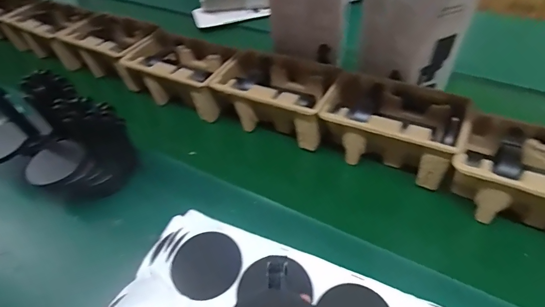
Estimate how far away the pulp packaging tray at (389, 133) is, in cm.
62.3
